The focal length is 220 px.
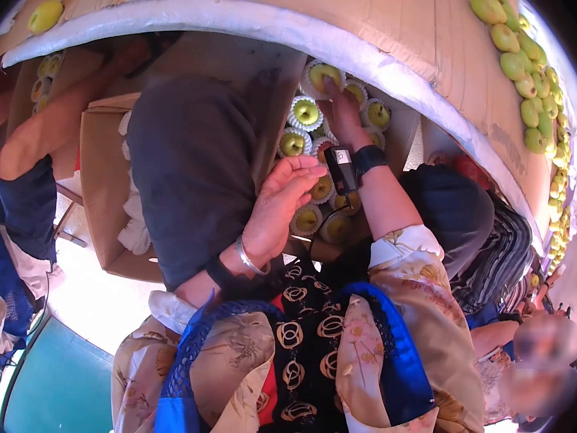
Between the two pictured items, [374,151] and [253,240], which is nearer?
[253,240]

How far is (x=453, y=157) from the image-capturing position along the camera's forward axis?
64.5 centimetres

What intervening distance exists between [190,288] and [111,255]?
0.397 metres

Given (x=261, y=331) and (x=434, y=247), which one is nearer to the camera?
(x=261, y=331)

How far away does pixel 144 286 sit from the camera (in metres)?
0.738

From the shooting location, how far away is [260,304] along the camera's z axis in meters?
0.206

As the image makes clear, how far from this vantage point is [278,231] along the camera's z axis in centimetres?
22.2

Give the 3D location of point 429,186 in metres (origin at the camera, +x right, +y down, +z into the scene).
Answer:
(0.222, -0.049, 0.295)

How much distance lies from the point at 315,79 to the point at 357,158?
0.175m

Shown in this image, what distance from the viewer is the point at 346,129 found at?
0.323 m

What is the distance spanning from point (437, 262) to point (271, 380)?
22.4 centimetres

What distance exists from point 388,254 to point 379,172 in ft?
0.382

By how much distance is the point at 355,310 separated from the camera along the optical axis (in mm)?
219

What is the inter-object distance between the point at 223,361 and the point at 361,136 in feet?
1.122

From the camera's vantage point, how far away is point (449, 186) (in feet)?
0.894

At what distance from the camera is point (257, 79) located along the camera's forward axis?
0.503 m

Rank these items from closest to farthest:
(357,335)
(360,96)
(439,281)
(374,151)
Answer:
1. (357,335)
2. (439,281)
3. (374,151)
4. (360,96)

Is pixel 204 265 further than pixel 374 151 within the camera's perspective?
No

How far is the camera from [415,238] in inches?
9.21

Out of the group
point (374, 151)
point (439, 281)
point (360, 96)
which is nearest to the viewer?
point (439, 281)

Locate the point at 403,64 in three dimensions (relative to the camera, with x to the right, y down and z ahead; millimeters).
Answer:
(140, -181, 192)

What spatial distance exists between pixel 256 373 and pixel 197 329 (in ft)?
0.208

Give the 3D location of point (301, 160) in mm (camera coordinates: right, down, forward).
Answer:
(16, -68, 264)
